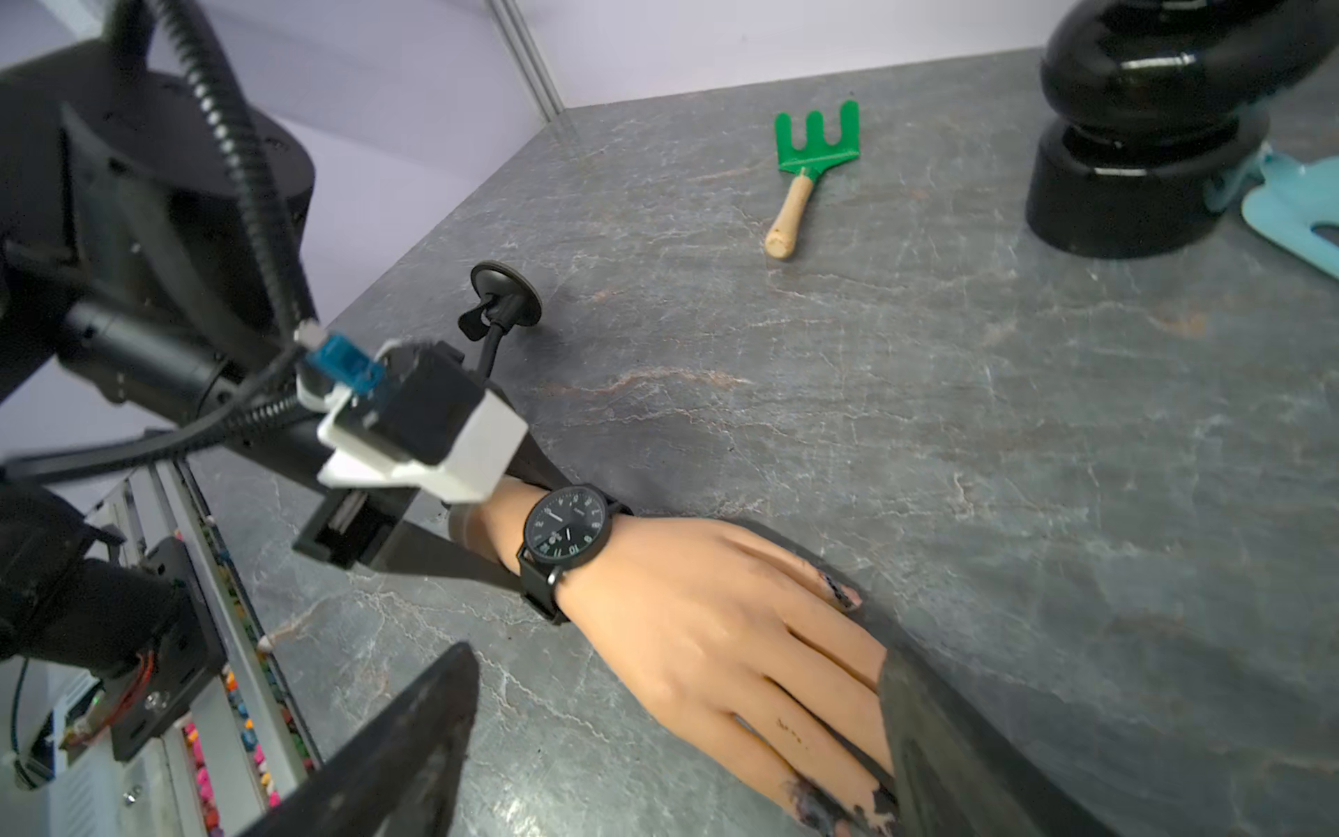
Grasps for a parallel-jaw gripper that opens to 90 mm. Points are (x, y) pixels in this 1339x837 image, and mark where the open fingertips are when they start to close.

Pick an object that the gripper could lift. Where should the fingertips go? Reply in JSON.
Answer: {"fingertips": [[783, 184], [834, 176]]}

